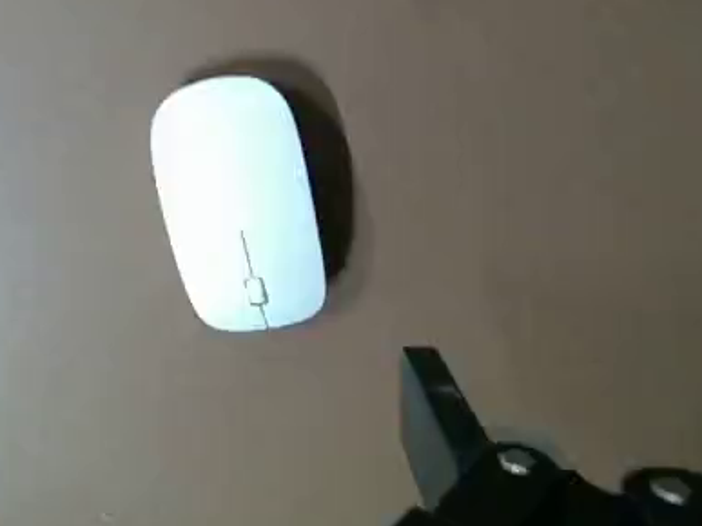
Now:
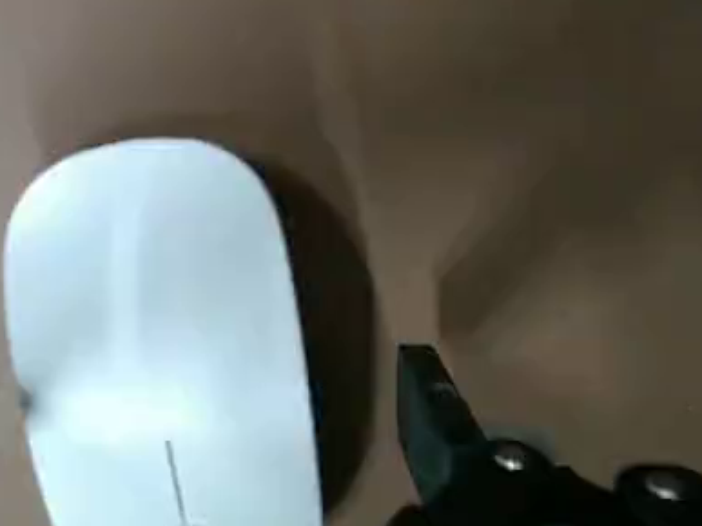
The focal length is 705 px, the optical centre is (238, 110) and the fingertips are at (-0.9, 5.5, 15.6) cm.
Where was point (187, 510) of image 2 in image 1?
[253, 268]
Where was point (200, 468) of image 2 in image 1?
[259, 247]
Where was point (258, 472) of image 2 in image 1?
[290, 259]
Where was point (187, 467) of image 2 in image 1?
[252, 243]
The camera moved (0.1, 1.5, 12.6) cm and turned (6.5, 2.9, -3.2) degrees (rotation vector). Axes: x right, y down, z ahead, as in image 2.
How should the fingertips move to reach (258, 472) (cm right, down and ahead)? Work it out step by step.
In image 1: (290, 259)
Lens distortion: small
Corrected for the turn = (290, 259) rotated by (-6.5, -2.9, 3.2) degrees = (244, 346)
Parallax in y = 346 - 472 = -126 px
Pixels from centre = 346 - 110 = 236 px
Depth = (focal length * move down - pixels from centre * move ahead) / parallax = (705 * 1.5 - 236 * 12.6) / (-126) = (1057.5 - 2973.6) / (-126) = -1916.1 / (-126) = 15.2 cm
Right of the camera = (x - centre x) * depth / focal length = (258 - 238) * 15.2 / 705 = 0.4 cm
Down from the camera = (y - centre y) * depth / focal length = (472 - 110) * 15.2 / 705 = 7.8 cm
From the fingertips = (right, down, depth) - fingertips = (0.4, 7.8, 15.2) - (-0.9, 5.5, 15.6) = (1.3, 2.3, -0.4) cm
Would the fingertips close on that exact spot? no
